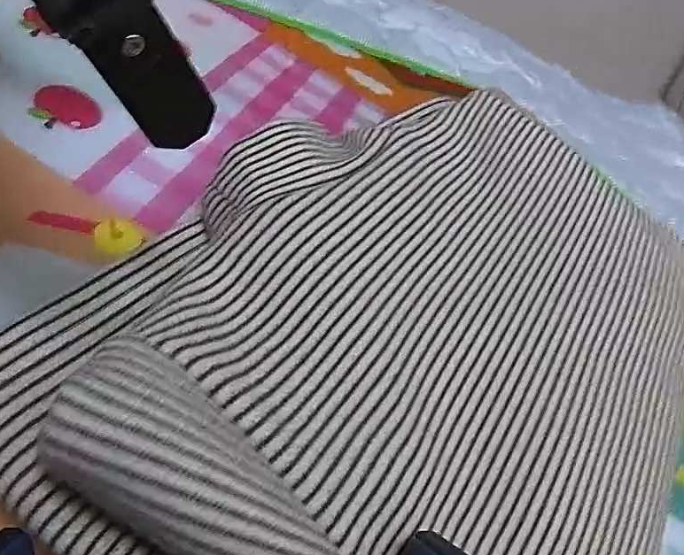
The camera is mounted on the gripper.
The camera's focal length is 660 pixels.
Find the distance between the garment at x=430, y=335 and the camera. 8.2 in
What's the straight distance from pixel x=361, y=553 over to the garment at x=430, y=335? 3.2 in
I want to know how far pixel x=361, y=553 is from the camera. 5.8 in
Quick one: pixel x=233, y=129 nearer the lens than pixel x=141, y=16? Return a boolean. False
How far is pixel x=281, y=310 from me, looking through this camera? 7.6 in
